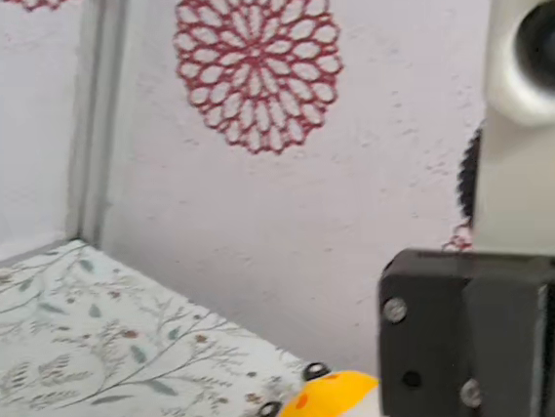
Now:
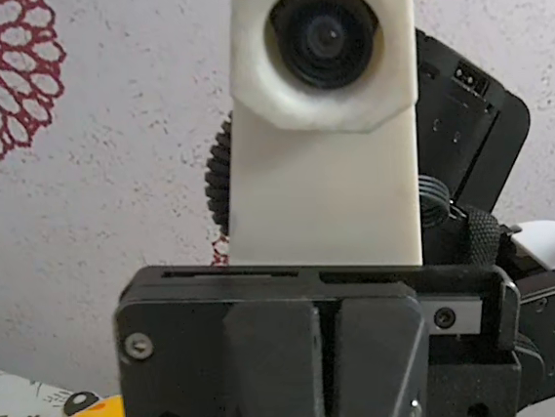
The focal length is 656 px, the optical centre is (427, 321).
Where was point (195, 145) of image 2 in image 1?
[441, 154]
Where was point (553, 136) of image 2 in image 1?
out of view
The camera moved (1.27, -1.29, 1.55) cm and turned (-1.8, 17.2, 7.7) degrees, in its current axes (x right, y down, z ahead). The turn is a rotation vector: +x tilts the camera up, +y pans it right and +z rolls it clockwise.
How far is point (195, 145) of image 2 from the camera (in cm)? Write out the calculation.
In image 1: (441, 154)
Lens distortion: small, but non-square pixels can throw off triangulation
Estimated depth: about 63.5 cm
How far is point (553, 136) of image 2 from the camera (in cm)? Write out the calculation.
In image 1: out of view, so can't triangulate
Estimated depth: about 63.9 cm
